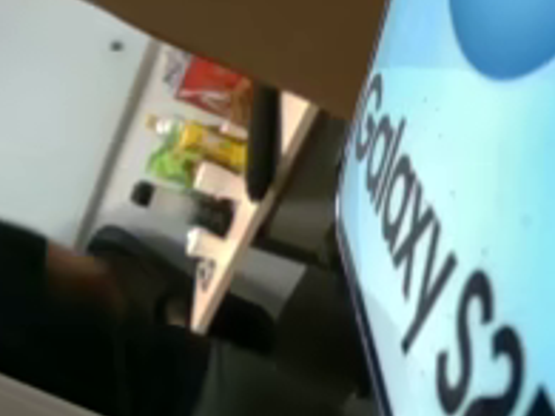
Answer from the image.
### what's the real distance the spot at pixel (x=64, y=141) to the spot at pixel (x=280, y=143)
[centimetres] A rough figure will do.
88

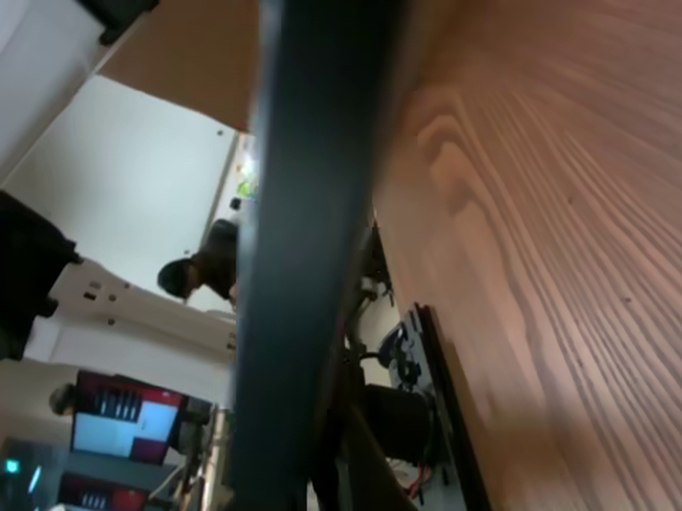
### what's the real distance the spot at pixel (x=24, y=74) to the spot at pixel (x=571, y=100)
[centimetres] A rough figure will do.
41

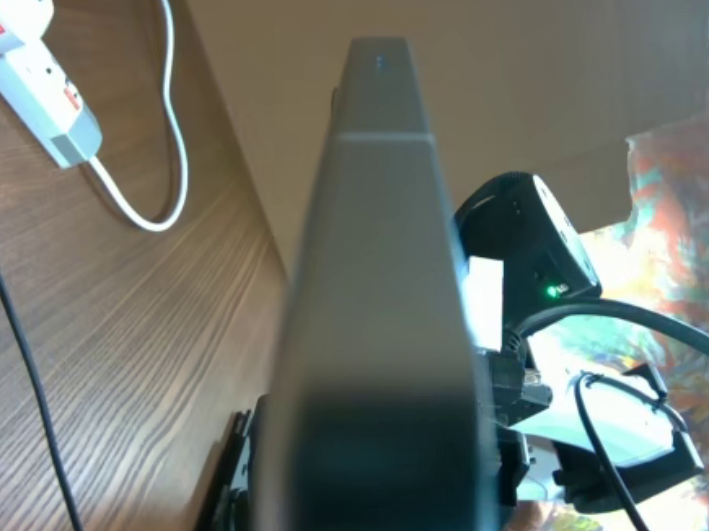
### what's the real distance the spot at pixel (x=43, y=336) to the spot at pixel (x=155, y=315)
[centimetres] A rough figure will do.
15

